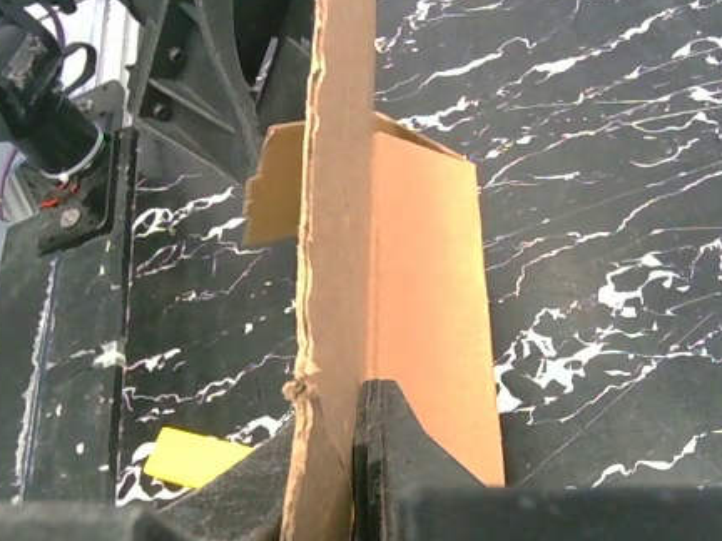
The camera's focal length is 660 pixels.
Relative to the camera, is the spot at [266, 234] nearer than the spot at [500, 50]?
yes
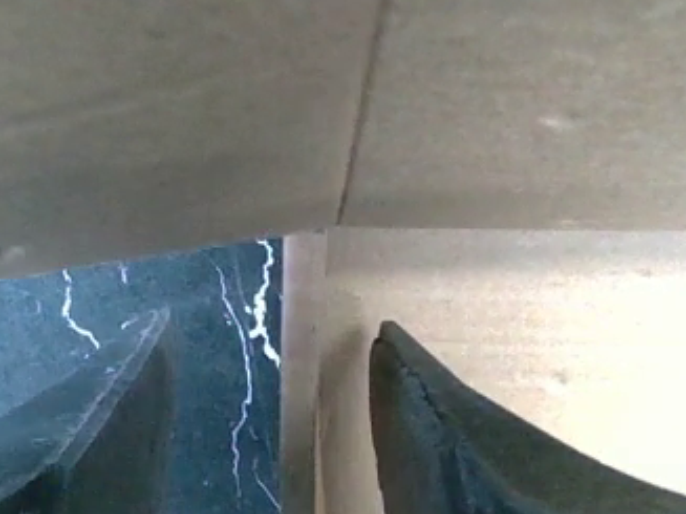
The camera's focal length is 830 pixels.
Relative to the camera, is the spot at [68, 502] nearer than the spot at [9, 336]?
yes
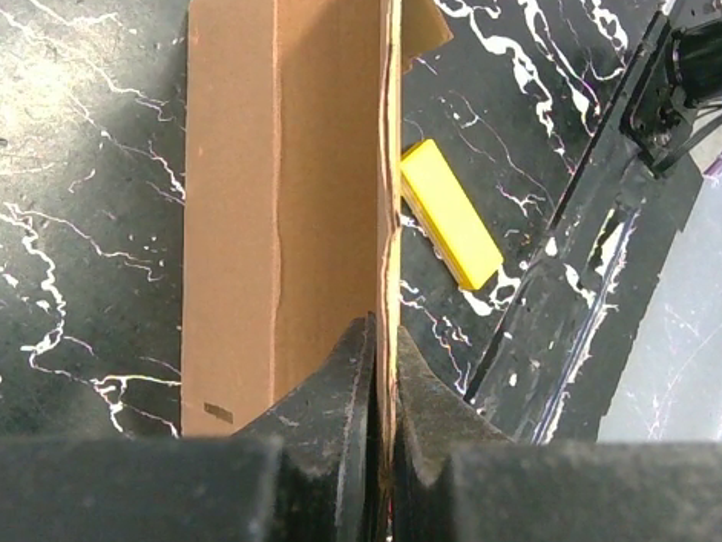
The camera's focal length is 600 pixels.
Relative to the camera, is the spot at [109, 317] nearer than the spot at [362, 135]?
no
